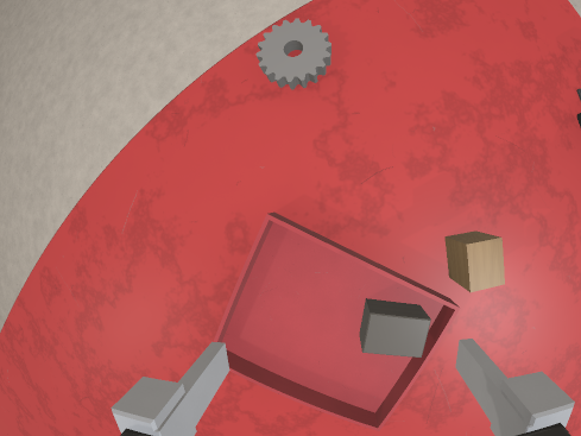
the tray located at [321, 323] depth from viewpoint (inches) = 8.0
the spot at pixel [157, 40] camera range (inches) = 43.7
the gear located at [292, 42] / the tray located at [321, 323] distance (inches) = 7.4
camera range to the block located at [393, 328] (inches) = 6.6
